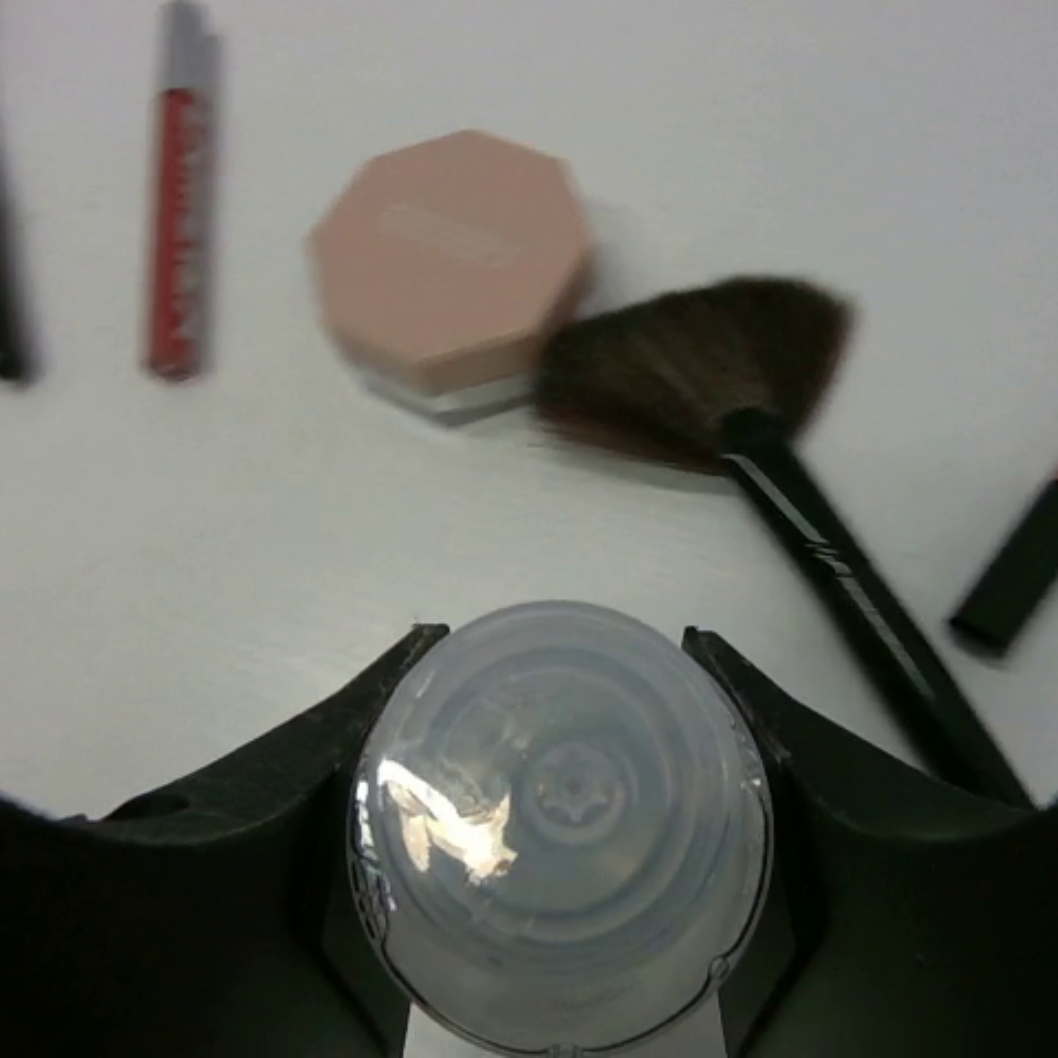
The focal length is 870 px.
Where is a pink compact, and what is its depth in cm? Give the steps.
Pixel: (450, 261)
Opposite edges: (375, 379), (522, 146)
Size in the image = √((522 - 375)² + (379 - 146)²) = 275 px
Actual size ≈ 6.8 cm
Distance from the camera = focal length · actual size / size in the image = 870 · 6.8 / 275 = 21.5 cm
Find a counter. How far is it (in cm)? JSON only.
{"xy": [197, 574], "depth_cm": 21.4}
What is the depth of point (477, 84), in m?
0.263
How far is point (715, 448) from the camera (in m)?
0.194
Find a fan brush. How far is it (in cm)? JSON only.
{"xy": [693, 375], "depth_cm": 19.7}
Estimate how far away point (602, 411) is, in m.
0.198
